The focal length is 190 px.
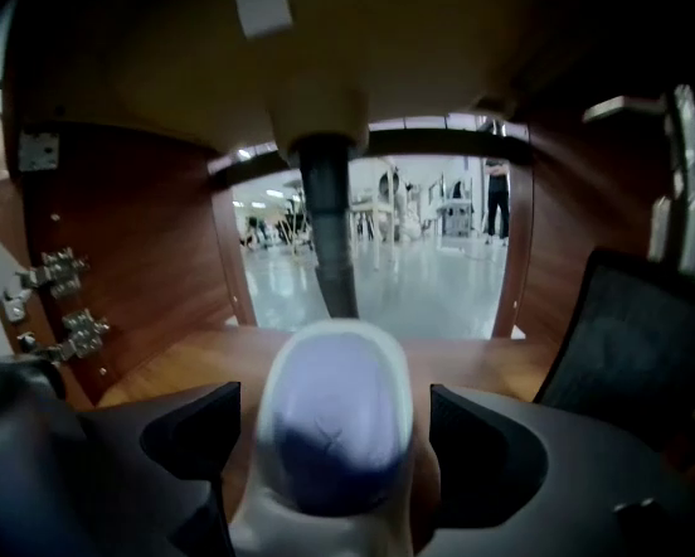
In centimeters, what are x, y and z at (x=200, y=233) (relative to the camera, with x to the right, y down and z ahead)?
(-27.8, -9.1, 30.5)

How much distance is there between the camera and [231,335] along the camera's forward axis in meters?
0.269

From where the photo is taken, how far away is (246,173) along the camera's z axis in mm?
335

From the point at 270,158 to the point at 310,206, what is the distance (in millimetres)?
254

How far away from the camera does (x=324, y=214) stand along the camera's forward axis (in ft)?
0.513

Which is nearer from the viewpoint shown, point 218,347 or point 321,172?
point 321,172

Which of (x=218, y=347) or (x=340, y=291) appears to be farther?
(x=218, y=347)

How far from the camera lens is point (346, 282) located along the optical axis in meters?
0.184

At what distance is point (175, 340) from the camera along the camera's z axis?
0.790 ft

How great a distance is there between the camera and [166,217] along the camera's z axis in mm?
233

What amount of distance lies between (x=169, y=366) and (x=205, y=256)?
21.5 centimetres

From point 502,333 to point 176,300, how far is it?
61.6 cm

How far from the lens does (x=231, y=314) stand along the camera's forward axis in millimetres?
379

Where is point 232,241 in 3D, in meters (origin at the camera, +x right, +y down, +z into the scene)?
(-0.259, -0.088, 0.388)

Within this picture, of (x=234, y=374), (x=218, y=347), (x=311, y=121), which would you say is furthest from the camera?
(x=218, y=347)

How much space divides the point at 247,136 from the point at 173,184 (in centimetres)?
16.6

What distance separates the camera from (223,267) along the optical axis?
36.3cm

